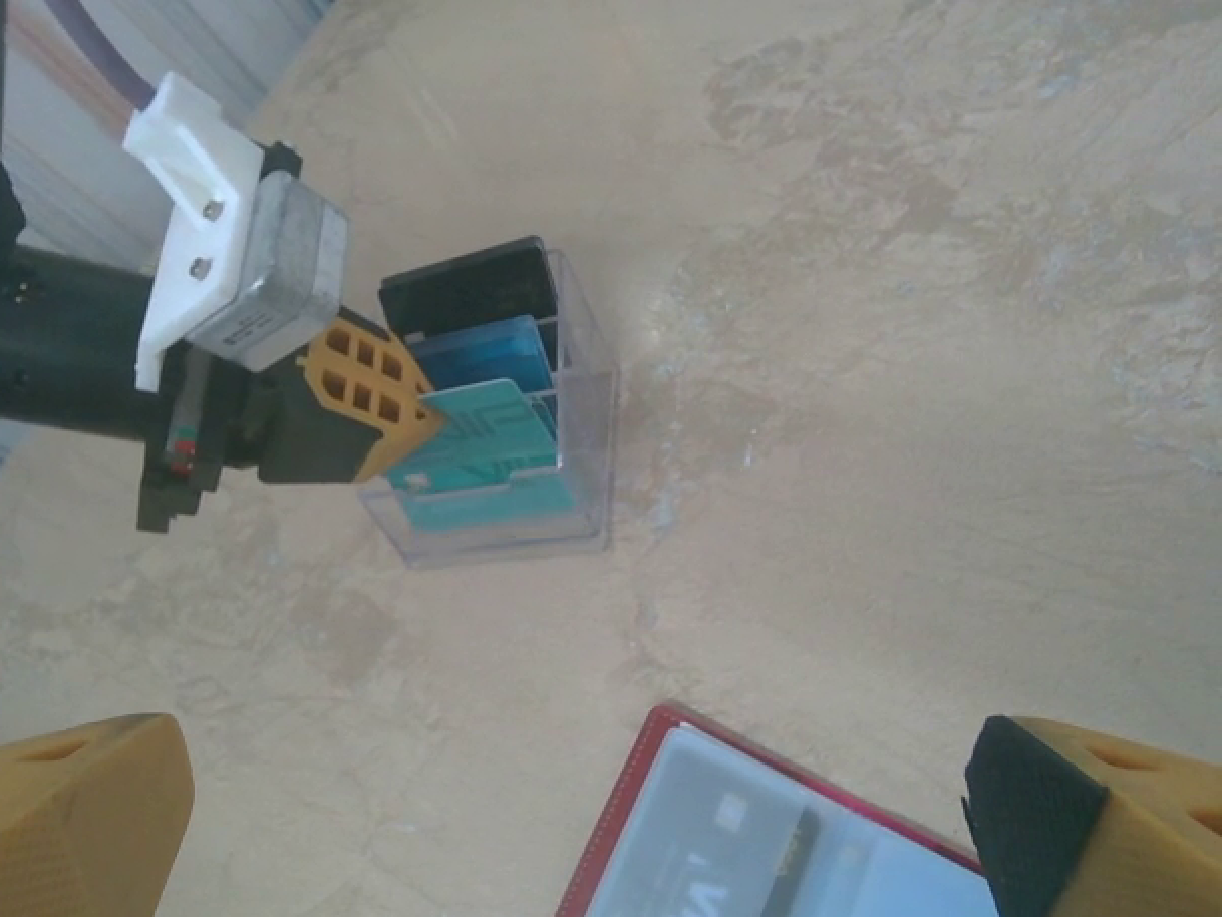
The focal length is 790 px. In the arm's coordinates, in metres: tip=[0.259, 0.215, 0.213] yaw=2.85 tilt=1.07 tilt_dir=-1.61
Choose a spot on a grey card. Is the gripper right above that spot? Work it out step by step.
Grey card: pixel (765, 849)
Going straight down, the gripper lands at: (838, 872)
Offset right in the picture ≈ -0.022 m
Offset up in the picture ≈ 0.007 m
Picture right, in the arm's axes = (cos(yaw), sin(yaw)) = (cos(2.85), sin(2.85)) = (-0.958, 0.287)
Picture up, in the arm's axes = (-sin(yaw), cos(yaw)) = (-0.287, -0.958)
Move = offset right × picture right + offset up × picture up = -0.022 × (-0.958, 0.287) + 0.007 × (-0.287, -0.958) = (0.019, -0.013) m
Target = tip + move = (0.259, 0.215) + (0.019, -0.013) = (0.278, 0.202) m
Length of the move = √(0.019² + (-0.013)²) = 0.023 m
Lined up (within 0.02 m)? 0.023 ≥ 0.02, so no
